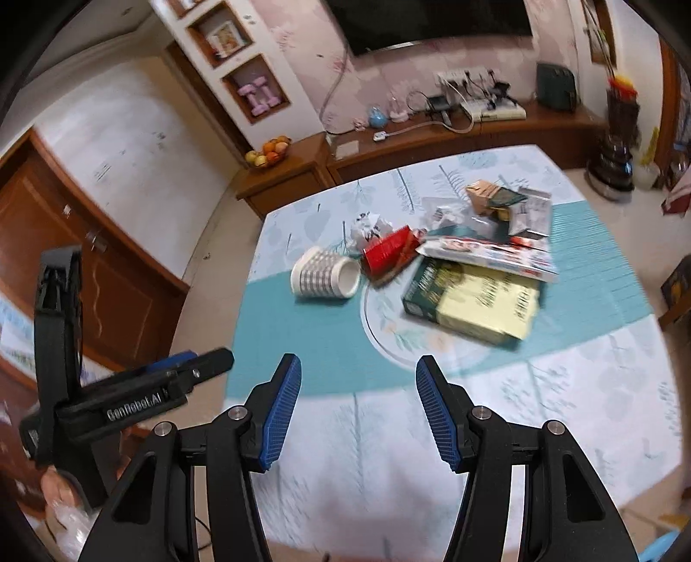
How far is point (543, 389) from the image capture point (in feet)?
0.738

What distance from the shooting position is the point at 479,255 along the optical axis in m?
0.274

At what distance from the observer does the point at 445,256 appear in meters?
0.293

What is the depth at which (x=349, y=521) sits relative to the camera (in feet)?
0.710

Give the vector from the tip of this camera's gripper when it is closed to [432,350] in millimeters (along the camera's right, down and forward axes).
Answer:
(84, 26, 166)

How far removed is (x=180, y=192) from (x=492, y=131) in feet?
8.505

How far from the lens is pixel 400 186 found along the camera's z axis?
0.458 metres

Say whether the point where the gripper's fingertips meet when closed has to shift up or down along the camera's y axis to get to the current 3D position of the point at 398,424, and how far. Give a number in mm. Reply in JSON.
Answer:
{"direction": "down", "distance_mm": 103}

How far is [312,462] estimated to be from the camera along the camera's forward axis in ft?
0.877

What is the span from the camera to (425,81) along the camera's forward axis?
1.228 meters

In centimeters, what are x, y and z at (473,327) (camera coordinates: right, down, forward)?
(12.6, 3.4, 27.1)

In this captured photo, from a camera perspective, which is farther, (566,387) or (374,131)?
(374,131)

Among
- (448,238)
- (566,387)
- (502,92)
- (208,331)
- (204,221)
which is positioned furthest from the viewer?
(204,221)

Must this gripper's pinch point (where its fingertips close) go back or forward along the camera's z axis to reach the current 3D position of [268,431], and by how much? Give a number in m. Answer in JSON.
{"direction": "back", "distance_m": 0.060}

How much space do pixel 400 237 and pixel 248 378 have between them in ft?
0.970

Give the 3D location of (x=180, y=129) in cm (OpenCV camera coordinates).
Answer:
(-184.9, -173.0, 189.1)

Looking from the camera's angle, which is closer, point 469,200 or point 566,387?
point 566,387

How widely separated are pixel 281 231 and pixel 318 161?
885mm

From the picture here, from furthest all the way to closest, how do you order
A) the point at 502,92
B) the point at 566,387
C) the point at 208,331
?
1. the point at 208,331
2. the point at 502,92
3. the point at 566,387

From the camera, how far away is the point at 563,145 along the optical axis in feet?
3.468

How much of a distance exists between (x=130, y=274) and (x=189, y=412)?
1199mm

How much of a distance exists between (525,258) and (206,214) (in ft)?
9.392

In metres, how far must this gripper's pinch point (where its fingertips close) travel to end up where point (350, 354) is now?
0.200

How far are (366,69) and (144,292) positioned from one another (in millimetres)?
2262

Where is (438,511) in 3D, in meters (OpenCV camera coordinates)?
(0.082, 0.221, 0.198)

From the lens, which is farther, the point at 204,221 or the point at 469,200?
the point at 204,221

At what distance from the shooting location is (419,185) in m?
0.444
